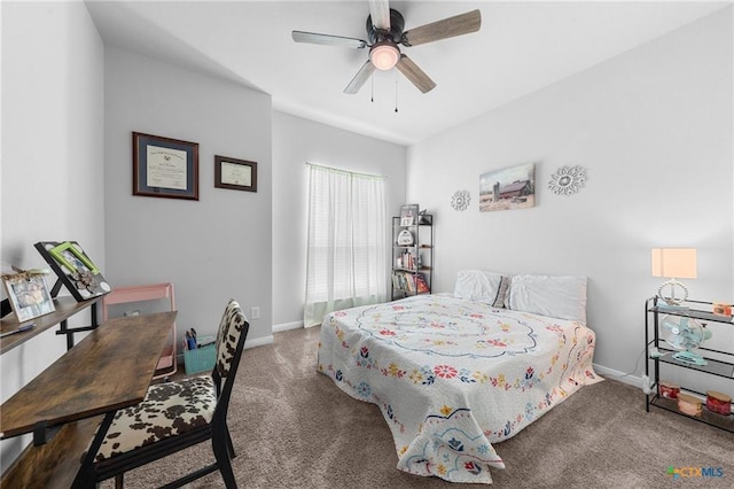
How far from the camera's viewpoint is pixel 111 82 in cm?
233

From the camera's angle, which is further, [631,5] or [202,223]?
[202,223]

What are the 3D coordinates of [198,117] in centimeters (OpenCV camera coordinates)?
(-163, -123, 269)

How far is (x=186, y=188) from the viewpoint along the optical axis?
8.62 ft

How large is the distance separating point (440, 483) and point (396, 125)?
3.76 m

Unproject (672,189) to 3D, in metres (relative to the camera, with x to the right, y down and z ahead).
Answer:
(2.36, -0.42, 2.14)

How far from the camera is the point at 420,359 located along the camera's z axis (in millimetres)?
1683

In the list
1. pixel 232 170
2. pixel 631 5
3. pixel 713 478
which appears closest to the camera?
pixel 713 478

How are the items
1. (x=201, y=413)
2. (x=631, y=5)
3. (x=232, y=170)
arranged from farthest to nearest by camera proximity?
(x=232, y=170)
(x=631, y=5)
(x=201, y=413)

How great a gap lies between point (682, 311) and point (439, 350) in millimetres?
1711

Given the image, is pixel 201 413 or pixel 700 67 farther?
pixel 700 67

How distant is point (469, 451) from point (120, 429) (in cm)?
152

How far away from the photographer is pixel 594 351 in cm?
254

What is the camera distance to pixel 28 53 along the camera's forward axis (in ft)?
3.96

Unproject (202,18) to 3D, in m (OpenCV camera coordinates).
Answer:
(-1.19, -1.63, 2.01)

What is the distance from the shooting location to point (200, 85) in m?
2.68

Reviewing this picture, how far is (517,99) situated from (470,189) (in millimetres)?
1100

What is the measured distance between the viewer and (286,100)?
3.20 meters

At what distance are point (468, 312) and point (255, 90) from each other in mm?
3173

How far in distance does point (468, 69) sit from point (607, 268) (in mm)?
2183

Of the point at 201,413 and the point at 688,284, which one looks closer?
the point at 201,413

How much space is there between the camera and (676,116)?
6.95 feet

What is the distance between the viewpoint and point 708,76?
78.2 inches
